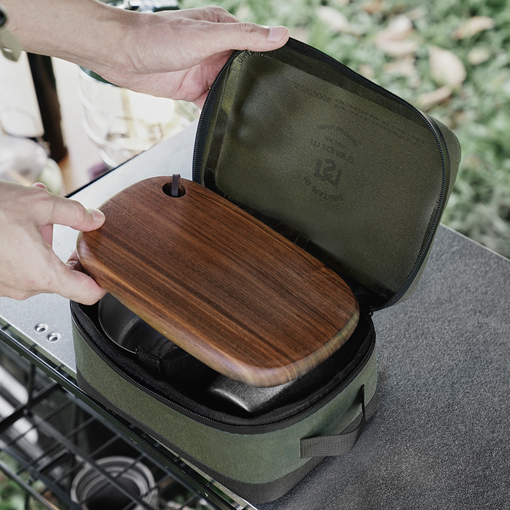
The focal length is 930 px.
the depth at the bag lid flap, in inches? 30.3 inches
Estimate how far from the lens pixel (274,221) is. Use inches. 32.5 inches
I'd like to know the distance between the bag lid flap near (327,164) and the walnut cutting board near (218,282). Use inches. 5.7 inches
Check whether pixel (143,382) lies at a greater depth than pixel (65,351). (Y/N) N
What depth would a depth sensor at the camera report for the walnut cutting board, in inches? 27.8 inches
Is the green canvas bag more than 20 inches from where the picture was taken? (Y/N) Y
